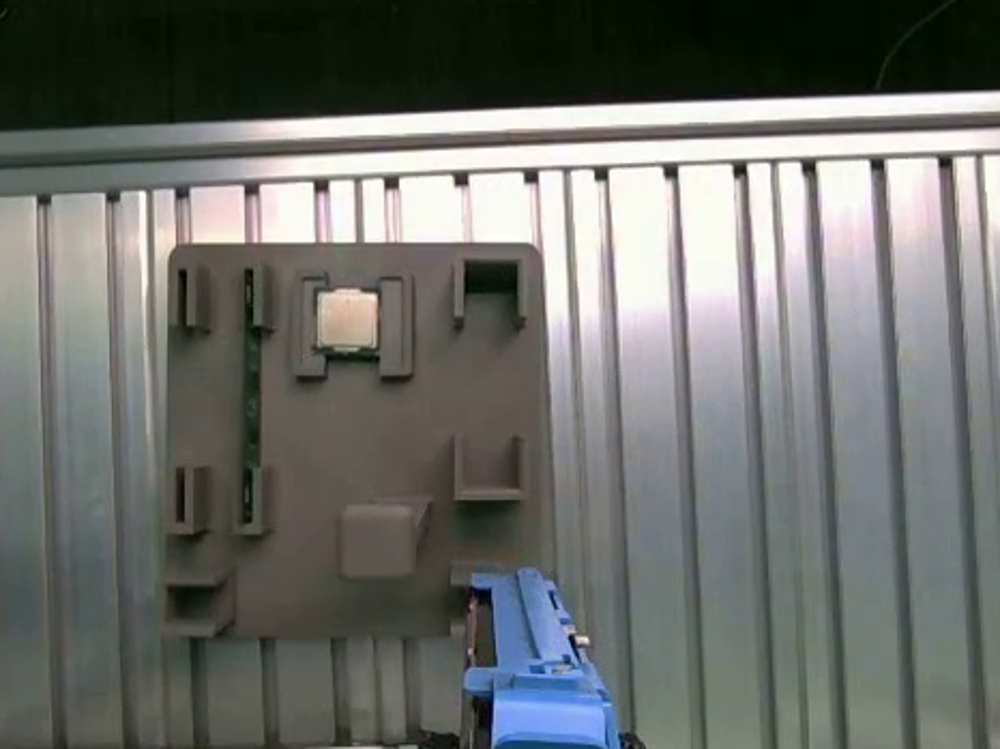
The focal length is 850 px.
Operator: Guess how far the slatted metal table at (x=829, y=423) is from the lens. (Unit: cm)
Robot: 47.7cm
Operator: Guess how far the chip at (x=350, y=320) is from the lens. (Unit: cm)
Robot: 45.6cm
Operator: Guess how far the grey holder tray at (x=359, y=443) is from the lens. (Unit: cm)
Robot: 46.5cm
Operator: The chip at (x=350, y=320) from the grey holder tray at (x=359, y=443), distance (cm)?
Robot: 6.7cm
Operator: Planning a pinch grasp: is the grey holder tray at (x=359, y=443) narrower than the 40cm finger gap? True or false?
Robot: true
